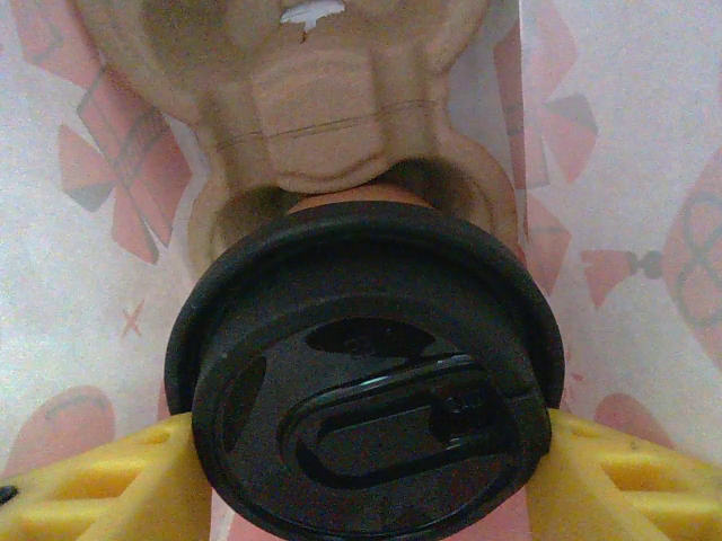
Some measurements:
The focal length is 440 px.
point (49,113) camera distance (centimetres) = 10
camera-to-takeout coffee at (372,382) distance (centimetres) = 8
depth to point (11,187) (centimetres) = 9
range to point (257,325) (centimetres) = 7
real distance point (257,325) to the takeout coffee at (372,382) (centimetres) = 2
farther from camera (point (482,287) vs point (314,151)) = point (314,151)
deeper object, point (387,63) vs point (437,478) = point (387,63)
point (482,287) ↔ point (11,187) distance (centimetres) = 9
